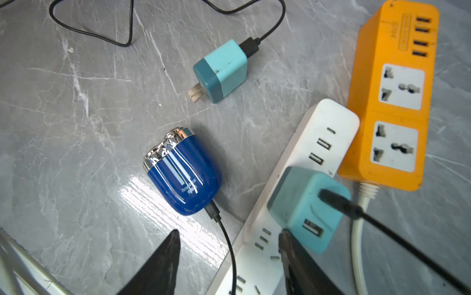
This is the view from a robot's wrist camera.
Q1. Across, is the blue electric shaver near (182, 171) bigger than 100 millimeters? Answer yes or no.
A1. no

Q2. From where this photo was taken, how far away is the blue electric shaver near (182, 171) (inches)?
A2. 5.5

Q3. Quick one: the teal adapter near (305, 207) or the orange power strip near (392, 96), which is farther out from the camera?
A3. orange power strip

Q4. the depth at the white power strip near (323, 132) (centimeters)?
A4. 14.6

